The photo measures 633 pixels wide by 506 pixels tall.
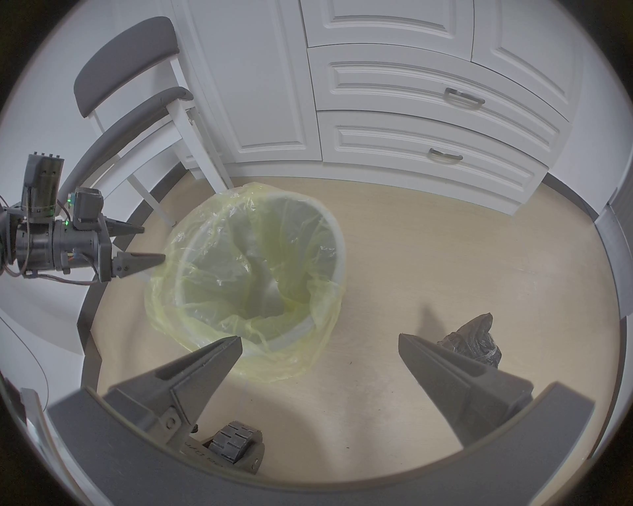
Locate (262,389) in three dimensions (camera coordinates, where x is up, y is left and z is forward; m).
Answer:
(-0.297, 0.117, 0.303)

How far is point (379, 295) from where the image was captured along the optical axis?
38.6 cm

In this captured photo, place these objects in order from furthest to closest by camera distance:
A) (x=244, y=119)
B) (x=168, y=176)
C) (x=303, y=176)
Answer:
(x=168, y=176)
(x=303, y=176)
(x=244, y=119)

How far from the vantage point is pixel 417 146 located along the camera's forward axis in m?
0.415

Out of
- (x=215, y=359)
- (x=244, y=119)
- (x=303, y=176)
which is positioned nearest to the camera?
(x=215, y=359)

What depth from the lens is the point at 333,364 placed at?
1.052ft

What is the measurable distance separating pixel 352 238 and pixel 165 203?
3.510 ft

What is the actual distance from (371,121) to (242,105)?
0.421 m

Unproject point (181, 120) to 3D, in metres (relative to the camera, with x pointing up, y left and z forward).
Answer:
(0.231, 0.236, 0.199)

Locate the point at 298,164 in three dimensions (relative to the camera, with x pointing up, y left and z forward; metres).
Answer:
(0.344, 0.069, 0.615)

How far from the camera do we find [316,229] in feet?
0.691

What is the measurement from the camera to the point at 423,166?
1.511 ft

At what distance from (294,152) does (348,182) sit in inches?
9.02

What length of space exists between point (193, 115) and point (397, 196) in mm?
769

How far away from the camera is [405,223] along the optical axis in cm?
48.5

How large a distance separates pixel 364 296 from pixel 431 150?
46.8 centimetres

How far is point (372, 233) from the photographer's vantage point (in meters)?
0.481

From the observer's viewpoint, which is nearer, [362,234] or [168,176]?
[362,234]

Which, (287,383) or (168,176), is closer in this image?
(287,383)

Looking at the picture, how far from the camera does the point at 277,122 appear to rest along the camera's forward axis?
18.76 inches

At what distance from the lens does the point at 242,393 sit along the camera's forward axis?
299 mm

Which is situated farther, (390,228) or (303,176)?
(303,176)

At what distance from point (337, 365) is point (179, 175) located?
1.347m
